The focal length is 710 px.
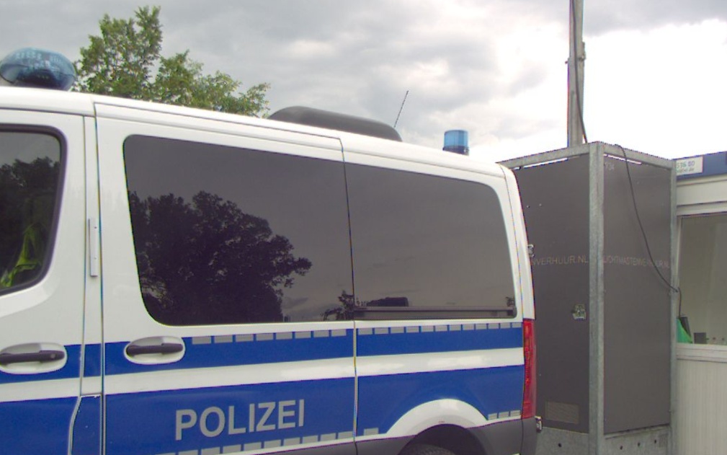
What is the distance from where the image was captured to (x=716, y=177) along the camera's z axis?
640 cm

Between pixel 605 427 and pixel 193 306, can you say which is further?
pixel 605 427

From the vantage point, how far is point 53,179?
2.64 m

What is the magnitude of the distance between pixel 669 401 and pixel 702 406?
0.26 metres

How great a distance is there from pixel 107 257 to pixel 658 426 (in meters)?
5.24

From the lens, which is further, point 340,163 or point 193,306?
point 193,306

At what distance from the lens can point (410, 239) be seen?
377cm

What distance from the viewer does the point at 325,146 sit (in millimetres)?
3557

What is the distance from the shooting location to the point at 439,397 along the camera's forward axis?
378cm

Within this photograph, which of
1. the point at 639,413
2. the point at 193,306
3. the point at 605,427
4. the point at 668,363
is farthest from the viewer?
the point at 668,363

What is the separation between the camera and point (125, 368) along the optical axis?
2741 millimetres

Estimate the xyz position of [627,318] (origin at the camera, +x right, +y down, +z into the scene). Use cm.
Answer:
(213, 72, 596)

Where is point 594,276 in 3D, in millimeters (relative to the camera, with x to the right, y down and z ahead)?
(1792, 379, 5731)

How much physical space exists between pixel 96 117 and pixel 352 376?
165cm

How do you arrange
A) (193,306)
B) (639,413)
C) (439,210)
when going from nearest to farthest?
(439,210) → (193,306) → (639,413)

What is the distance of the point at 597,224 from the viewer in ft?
19.1

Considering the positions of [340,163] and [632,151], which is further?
[632,151]

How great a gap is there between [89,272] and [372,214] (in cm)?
148

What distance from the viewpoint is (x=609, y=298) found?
576cm

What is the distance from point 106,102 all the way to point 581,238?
4043 millimetres

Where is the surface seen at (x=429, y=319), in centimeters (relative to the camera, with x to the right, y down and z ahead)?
(34, 46, 373)

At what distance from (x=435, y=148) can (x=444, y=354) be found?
43.0 inches

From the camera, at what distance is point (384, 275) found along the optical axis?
3649 mm
